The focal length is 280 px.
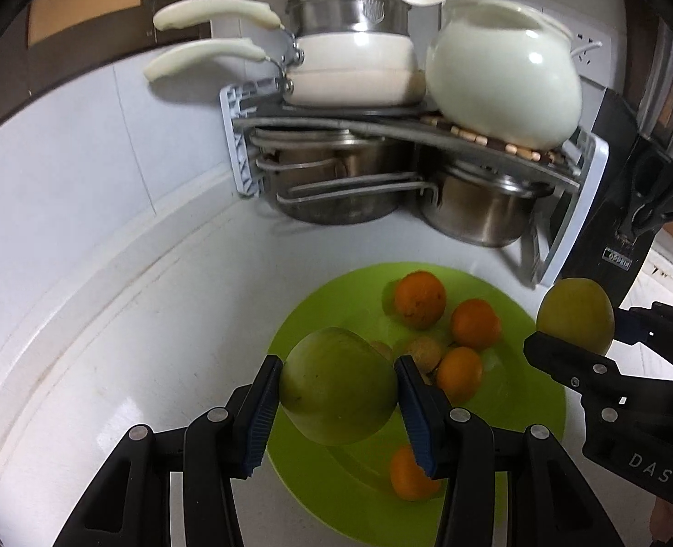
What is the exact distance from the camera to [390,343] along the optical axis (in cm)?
20.2

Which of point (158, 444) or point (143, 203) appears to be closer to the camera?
point (158, 444)

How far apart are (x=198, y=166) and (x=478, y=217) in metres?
0.344

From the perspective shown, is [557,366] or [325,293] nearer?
[557,366]

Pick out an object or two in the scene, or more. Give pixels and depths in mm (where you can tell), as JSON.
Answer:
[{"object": "green apple", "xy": [339, 391], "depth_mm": 90}, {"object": "white ceramic pot", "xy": [502, 71]}, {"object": "white counter", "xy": [113, 345], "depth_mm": 204}, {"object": "corner rack", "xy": [245, 153], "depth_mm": 329}, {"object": "lime green plate", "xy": [538, 405], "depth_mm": 143}]

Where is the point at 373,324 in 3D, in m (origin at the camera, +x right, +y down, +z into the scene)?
(0.029, 0.039, 0.214)

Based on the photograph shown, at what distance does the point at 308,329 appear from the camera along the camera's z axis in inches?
7.89

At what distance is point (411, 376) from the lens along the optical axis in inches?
3.79

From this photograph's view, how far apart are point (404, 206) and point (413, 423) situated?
0.316m

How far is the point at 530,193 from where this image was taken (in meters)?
0.227

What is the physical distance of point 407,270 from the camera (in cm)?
23.9

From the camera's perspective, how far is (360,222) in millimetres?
327

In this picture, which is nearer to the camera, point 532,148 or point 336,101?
point 532,148

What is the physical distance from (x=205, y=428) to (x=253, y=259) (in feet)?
0.775

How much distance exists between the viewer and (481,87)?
15.7 cm

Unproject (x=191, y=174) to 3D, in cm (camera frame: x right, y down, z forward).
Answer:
(-18.6, -13.1, 31.4)

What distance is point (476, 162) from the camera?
0.238 m

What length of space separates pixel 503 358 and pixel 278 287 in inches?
7.98
